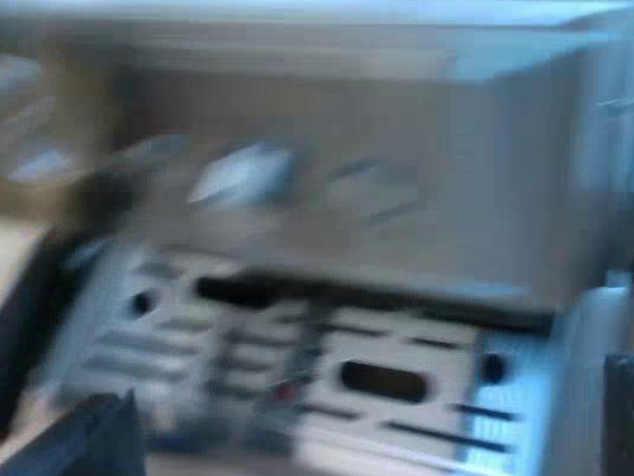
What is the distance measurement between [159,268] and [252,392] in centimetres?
11.4

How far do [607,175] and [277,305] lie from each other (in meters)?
0.198

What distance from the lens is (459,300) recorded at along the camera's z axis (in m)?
0.392

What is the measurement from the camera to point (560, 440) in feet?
1.113

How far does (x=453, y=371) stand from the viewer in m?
0.372

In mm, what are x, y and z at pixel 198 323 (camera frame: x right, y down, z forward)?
(-71, 51, 436)

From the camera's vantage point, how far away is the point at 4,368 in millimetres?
446

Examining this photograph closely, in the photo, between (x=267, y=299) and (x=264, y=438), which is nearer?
(x=264, y=438)

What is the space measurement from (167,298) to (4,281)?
19.6 centimetres

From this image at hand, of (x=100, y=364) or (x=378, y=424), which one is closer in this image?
(x=378, y=424)

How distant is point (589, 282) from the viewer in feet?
1.189

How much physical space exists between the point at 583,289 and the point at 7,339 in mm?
342

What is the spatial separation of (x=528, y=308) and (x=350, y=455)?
0.118m

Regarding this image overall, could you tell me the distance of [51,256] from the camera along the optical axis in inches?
19.96

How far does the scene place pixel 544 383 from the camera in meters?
0.356

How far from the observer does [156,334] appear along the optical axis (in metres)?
0.440

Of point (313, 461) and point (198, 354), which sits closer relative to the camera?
point (313, 461)

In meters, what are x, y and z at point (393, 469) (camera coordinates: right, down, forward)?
(0.038, 0.115, 0.356)

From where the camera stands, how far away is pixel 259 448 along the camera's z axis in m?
0.387

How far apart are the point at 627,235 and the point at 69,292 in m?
0.346

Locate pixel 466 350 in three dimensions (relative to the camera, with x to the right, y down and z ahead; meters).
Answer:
(0.079, 0.059, 0.377)
